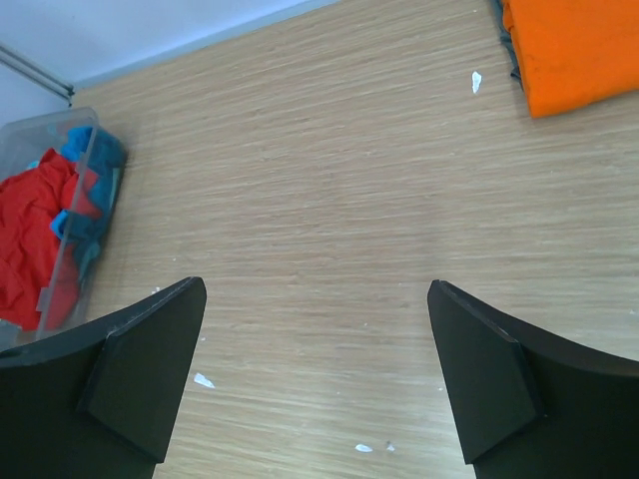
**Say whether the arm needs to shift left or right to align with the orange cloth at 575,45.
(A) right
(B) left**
A

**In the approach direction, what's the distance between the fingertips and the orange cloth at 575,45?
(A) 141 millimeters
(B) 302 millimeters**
B

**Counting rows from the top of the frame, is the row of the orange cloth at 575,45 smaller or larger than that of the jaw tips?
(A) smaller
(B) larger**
A

